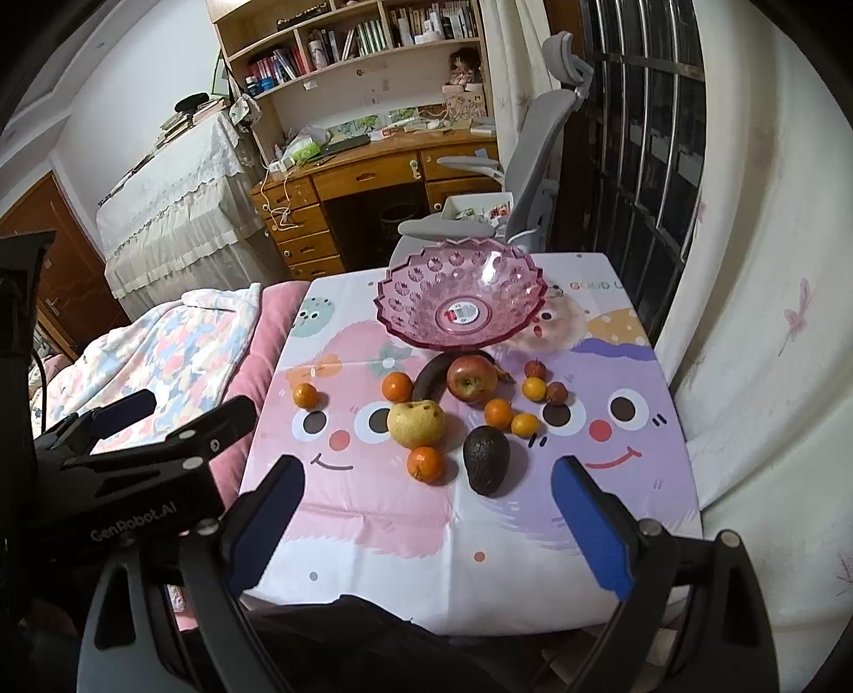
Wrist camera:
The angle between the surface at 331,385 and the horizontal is 0°.
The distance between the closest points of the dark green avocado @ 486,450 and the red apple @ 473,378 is 0.050 m.
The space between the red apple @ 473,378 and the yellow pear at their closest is 0.033 m.
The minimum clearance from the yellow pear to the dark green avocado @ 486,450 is 0.034 m.
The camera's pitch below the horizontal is 48°.
